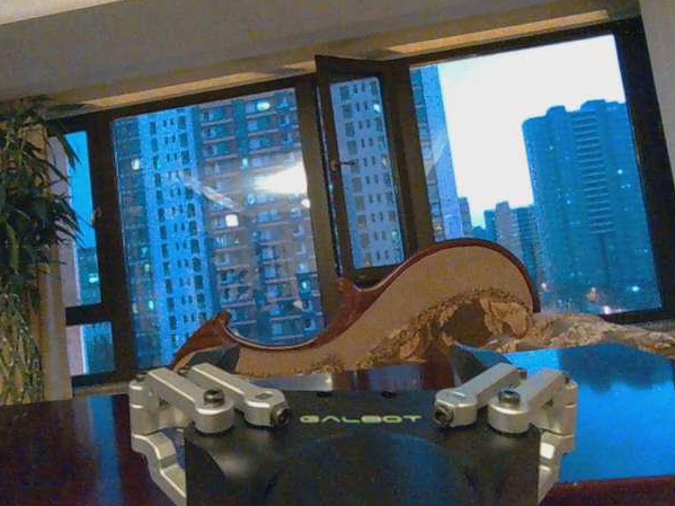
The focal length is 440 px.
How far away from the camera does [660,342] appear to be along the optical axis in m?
0.986

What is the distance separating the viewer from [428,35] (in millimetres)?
2488

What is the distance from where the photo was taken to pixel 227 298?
2729 millimetres

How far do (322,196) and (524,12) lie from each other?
1.513m

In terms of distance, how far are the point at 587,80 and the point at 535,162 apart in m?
0.577

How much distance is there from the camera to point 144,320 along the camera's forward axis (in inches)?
108.28

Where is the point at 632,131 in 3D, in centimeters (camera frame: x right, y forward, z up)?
(171.5, 258.8, 70.8)

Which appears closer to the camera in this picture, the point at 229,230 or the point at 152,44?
the point at 152,44

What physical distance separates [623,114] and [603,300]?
1.095m

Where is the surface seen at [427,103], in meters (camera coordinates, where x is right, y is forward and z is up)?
(0.542, 2.662, 0.904)

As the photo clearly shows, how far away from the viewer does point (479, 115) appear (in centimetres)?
264.7

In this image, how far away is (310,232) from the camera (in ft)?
8.900

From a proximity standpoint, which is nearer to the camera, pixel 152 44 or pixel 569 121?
pixel 152 44

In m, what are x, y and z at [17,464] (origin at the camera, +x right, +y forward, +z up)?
(-0.332, 0.445, -0.221)

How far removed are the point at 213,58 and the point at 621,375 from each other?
2350mm

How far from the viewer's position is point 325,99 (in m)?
2.492

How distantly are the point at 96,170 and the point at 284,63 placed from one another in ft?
4.542

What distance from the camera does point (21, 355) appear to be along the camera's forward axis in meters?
1.904

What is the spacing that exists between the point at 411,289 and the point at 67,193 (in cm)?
230.6

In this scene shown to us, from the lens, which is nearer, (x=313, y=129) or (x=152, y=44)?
(x=152, y=44)

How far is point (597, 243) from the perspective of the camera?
2589 mm
